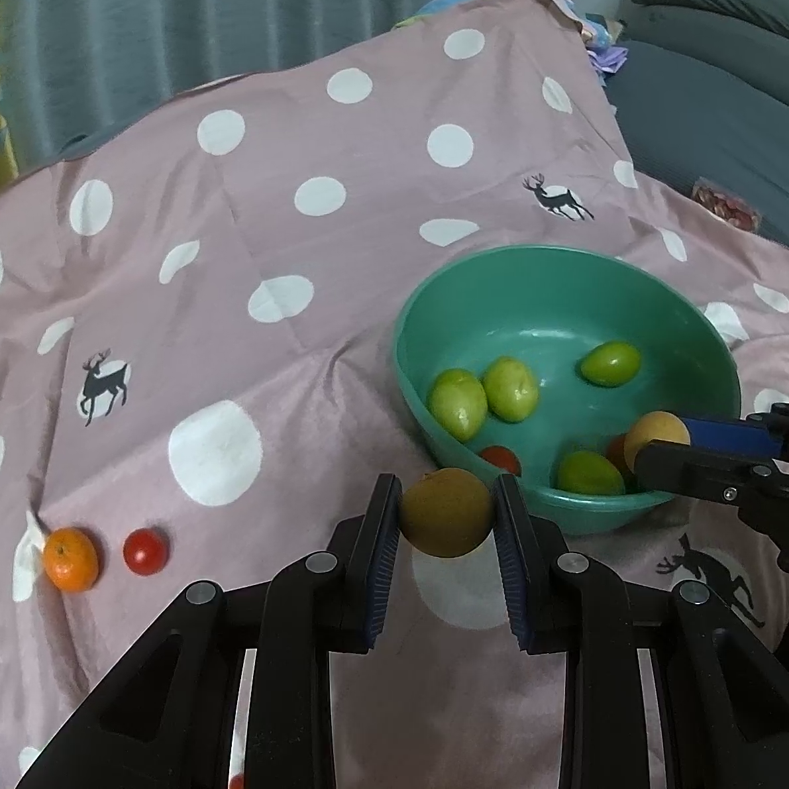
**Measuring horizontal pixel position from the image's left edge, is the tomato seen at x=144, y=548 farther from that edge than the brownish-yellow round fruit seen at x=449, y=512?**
no

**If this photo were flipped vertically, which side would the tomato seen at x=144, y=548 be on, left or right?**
left

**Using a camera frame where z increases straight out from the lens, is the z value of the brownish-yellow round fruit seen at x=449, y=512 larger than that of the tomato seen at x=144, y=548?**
no

